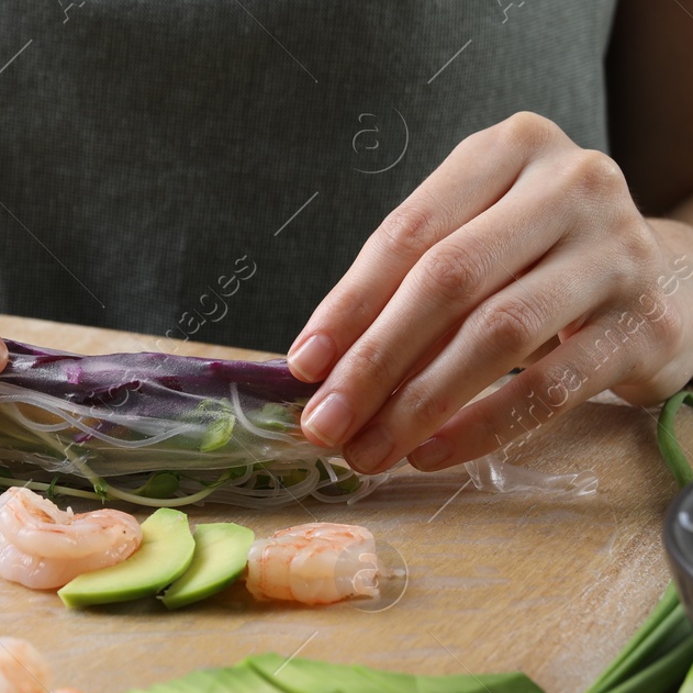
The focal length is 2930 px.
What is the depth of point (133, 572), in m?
0.928
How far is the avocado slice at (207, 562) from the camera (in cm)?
93.5
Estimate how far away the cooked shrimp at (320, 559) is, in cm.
92.2
